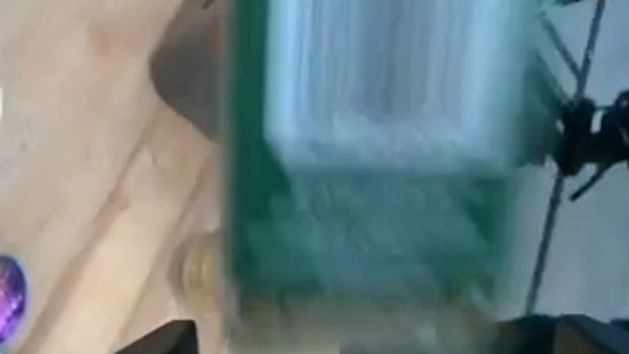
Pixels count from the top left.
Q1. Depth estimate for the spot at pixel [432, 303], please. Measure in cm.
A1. About 8.7 cm

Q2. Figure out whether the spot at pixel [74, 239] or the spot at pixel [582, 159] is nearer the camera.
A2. The spot at pixel [74, 239]

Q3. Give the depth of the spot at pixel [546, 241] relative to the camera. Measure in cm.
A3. About 255.3 cm

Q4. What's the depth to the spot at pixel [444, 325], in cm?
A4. About 8.8 cm

